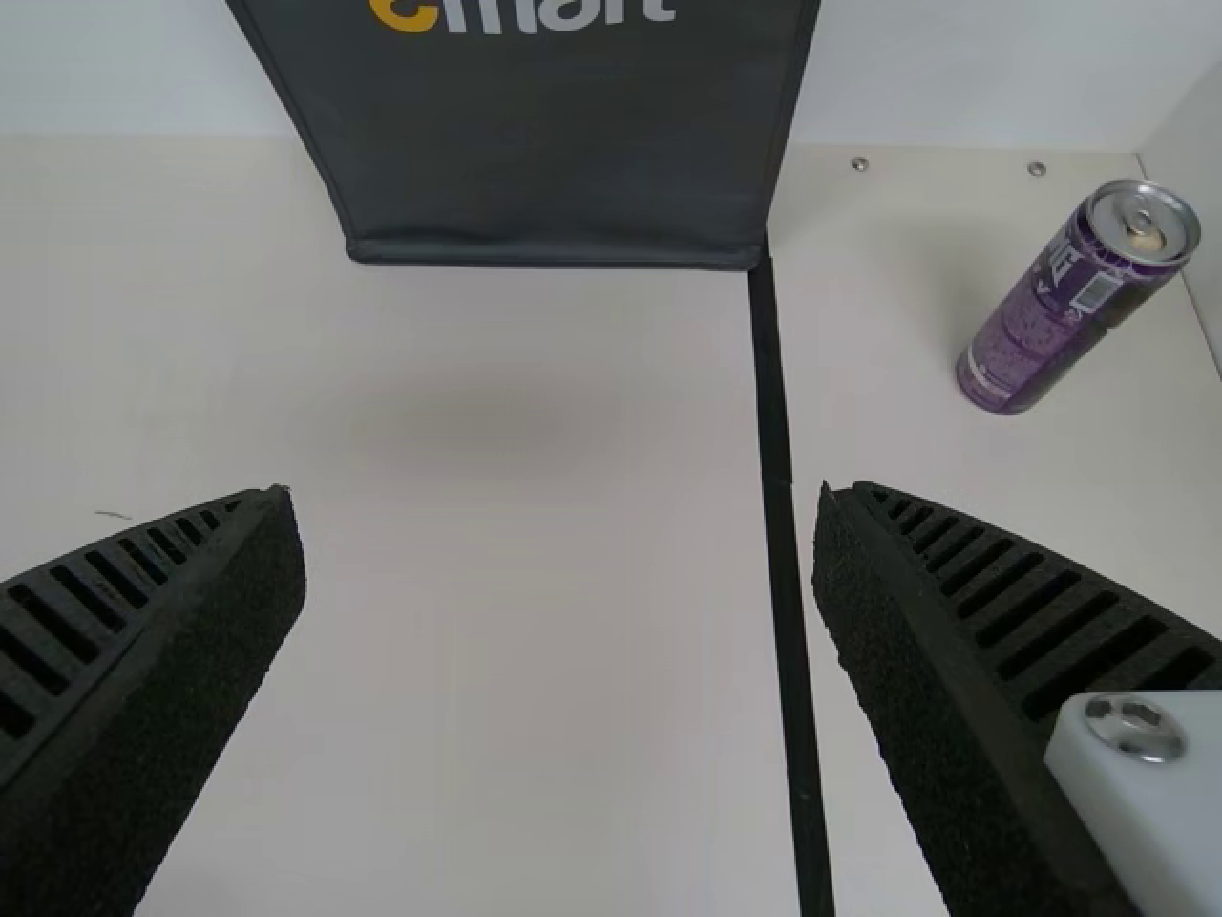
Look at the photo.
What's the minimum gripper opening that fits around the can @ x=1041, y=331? I'd estimate 5.4 cm.
